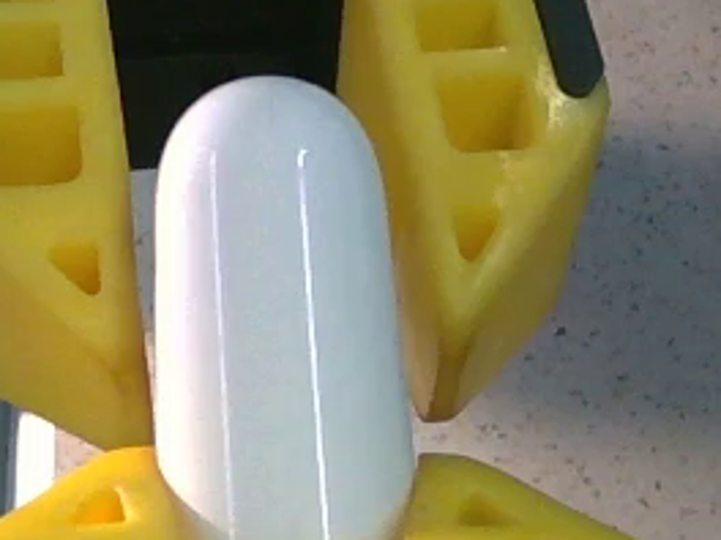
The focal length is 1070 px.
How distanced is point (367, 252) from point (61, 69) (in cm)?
4.8

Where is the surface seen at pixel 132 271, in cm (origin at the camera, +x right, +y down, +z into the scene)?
(-2.3, 0.0, 10.5)

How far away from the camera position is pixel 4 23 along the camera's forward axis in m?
0.115

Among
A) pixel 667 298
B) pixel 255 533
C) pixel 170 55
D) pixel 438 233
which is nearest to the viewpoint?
pixel 255 533

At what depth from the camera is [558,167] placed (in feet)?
0.385

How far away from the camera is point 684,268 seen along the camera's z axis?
1.347 ft

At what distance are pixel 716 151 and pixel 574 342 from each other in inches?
4.20

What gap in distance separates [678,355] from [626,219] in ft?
0.200

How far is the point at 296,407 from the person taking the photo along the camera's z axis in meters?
0.083

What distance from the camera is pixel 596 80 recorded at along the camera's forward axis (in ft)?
0.399

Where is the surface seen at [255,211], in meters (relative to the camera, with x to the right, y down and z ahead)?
(-0.009, -0.005, 0.088)

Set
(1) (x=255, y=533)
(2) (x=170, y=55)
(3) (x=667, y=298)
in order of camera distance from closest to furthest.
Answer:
(1) (x=255, y=533) < (2) (x=170, y=55) < (3) (x=667, y=298)

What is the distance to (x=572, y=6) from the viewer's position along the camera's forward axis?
0.125 metres

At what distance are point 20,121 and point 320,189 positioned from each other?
4.0 centimetres

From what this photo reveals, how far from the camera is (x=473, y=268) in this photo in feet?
0.366

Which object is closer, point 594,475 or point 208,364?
point 208,364

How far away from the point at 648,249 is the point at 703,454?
82 mm

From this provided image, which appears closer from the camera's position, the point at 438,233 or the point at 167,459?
the point at 167,459

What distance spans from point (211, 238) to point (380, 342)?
0.053 ft

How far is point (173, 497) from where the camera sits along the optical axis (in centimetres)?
8.4

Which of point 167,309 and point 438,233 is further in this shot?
point 438,233

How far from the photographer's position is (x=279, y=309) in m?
0.085

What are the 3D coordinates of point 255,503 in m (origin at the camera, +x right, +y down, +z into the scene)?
(-0.008, 0.017, 0.082)
